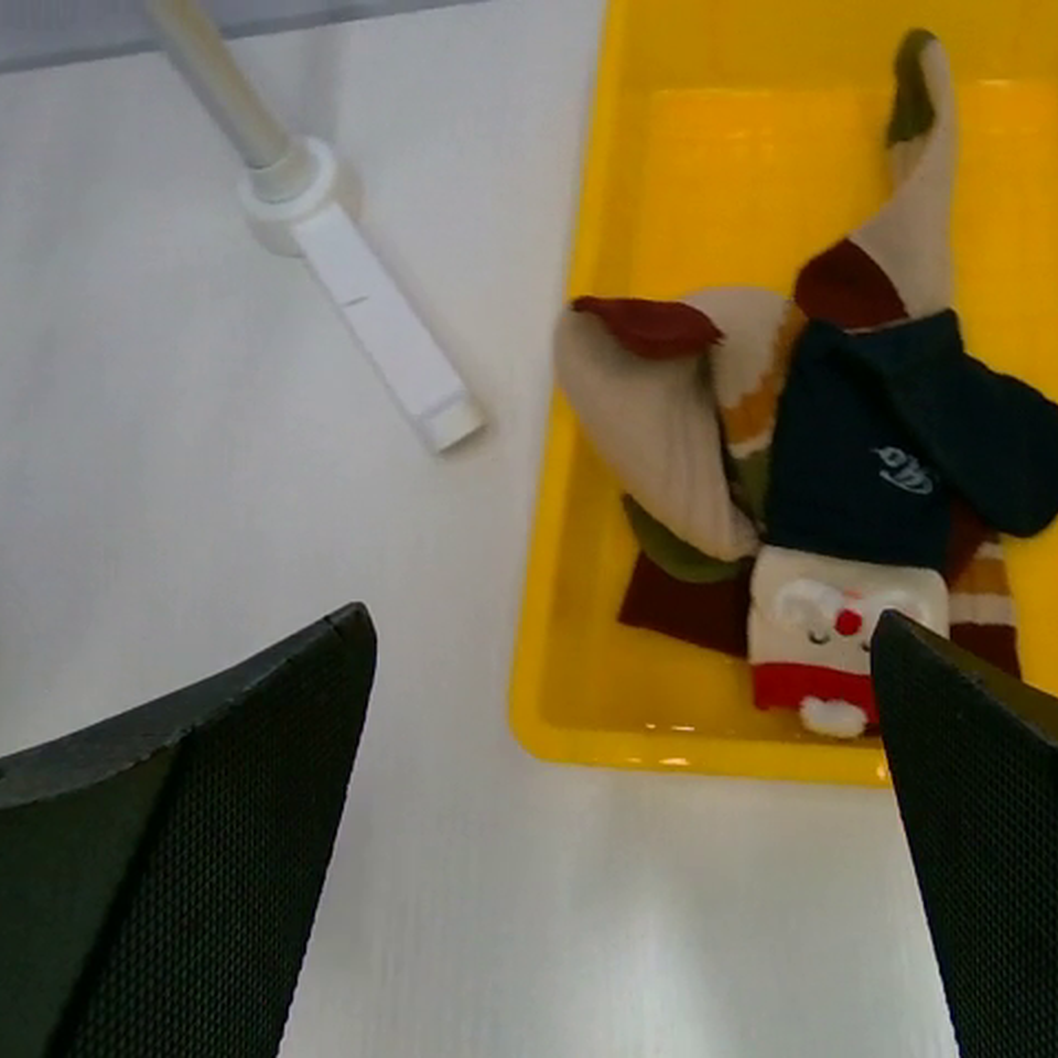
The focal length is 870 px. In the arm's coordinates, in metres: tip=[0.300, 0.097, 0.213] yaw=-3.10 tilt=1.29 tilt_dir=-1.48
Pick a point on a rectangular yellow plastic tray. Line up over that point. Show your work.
Rectangular yellow plastic tray: pixel (737, 109)
Spot straight below the gripper: (694, 756)
Gap right in the picture: about 0.025 m
Gap up in the picture: about 0.337 m
Picture right, in the arm's axes = (cos(yaw), sin(yaw)) = (cos(-3.10), sin(-3.10)) = (-0.999, -0.042)
Picture up, in the arm's axes = (-sin(yaw), cos(yaw)) = (0.042, -0.999)
Move = gap right * picture right + gap up * picture up = 0.025 * (-0.999, -0.042) + 0.337 * (0.042, -0.999) = (-0.011, -0.338) m
Goal = tip + move = (0.300, 0.097) + (-0.011, -0.338) = (0.289, -0.241) m
Length of the move = sqrt((-0.011)^2 + (-0.338)^2) = 0.338 m
Lined up already (within 0.02 m)? 0.338 >= 0.02, so no
